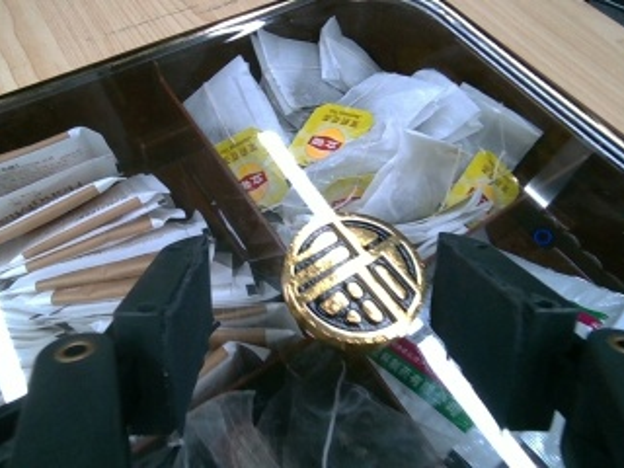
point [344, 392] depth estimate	0.113 m
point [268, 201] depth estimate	0.168 m
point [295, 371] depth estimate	0.119 m
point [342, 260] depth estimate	0.100 m
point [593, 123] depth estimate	0.163 m
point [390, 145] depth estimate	0.156 m
